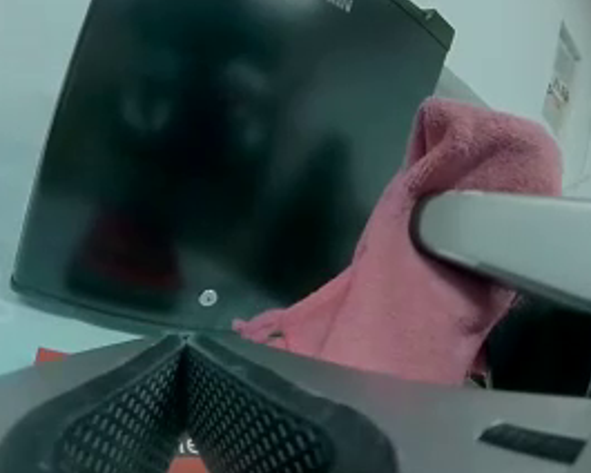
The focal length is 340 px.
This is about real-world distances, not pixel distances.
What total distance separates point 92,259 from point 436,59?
0.45 metres

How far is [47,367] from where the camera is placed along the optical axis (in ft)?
0.24

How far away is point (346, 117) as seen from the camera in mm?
349

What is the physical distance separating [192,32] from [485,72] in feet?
4.61

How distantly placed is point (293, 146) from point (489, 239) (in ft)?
0.83

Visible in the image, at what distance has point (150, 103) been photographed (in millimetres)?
250

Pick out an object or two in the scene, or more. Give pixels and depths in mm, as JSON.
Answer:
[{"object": "cloth", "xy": [386, 302], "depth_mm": 123}]

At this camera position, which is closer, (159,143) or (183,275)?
(159,143)

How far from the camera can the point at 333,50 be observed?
12.03 inches

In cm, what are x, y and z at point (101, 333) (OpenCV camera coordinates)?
(-20.3, 11.6, 32.9)

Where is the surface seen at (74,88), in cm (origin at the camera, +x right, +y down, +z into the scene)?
(-17.7, -12.0, 21.6)

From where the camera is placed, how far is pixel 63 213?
0.26 meters

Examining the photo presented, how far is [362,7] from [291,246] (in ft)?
0.87

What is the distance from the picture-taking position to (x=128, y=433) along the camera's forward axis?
76 mm

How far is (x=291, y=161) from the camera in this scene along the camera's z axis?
0.34 m

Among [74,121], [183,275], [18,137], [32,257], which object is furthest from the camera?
[18,137]

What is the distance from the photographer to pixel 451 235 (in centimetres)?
11.2
